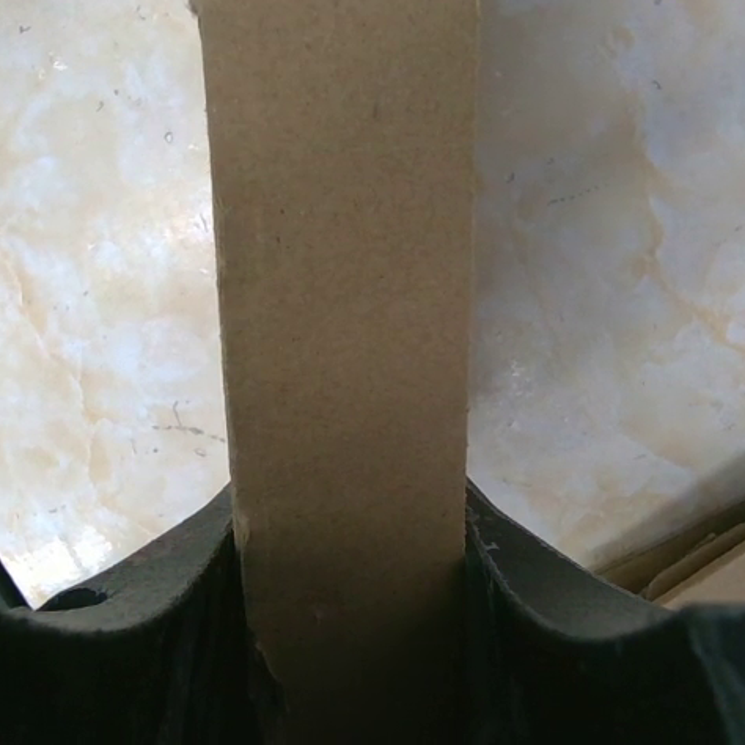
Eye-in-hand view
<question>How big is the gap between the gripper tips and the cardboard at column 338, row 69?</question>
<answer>9.5 centimetres</answer>
